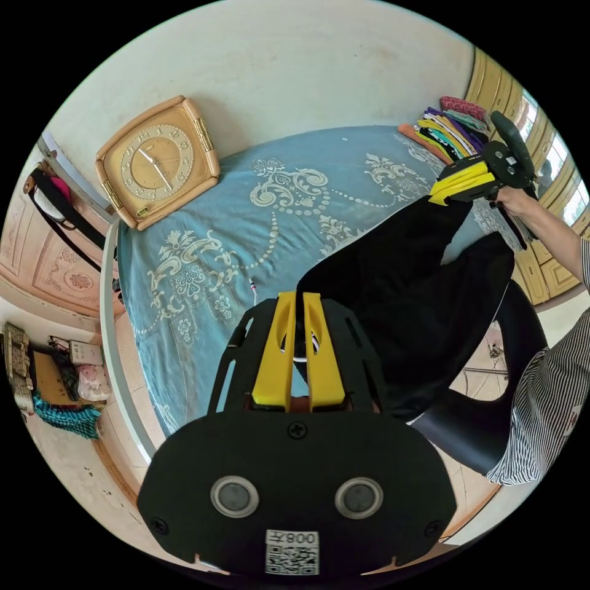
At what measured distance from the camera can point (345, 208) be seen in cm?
48.8

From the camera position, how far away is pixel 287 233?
0.466 metres

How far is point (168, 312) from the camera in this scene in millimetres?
411

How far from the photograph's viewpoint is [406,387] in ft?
1.054

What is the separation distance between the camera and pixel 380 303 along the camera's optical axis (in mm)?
388

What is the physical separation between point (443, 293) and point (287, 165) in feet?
2.253

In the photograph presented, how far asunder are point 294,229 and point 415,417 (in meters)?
0.587

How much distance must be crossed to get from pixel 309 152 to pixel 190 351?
0.840 meters

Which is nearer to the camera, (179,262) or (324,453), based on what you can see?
(324,453)

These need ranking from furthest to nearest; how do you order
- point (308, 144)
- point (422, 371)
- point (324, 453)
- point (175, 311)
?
point (308, 144), point (175, 311), point (422, 371), point (324, 453)

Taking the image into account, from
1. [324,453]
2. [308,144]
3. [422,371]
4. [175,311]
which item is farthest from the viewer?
[308,144]

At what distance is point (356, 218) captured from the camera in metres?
0.476

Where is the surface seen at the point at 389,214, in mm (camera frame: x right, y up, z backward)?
(302, 278, -481)

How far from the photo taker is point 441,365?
32.7 cm

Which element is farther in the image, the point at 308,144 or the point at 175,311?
the point at 308,144

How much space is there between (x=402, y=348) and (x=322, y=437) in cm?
39.9

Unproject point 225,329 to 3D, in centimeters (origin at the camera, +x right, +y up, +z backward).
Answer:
(-17.4, -7.1, -39.7)

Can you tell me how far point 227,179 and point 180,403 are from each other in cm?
76.6

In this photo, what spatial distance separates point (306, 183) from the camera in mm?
520

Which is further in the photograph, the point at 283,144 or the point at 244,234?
the point at 283,144

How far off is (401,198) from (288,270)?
1.638ft

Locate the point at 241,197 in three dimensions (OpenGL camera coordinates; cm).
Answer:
(-19.1, 34.7, -51.2)

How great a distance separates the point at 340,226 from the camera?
1.538 ft
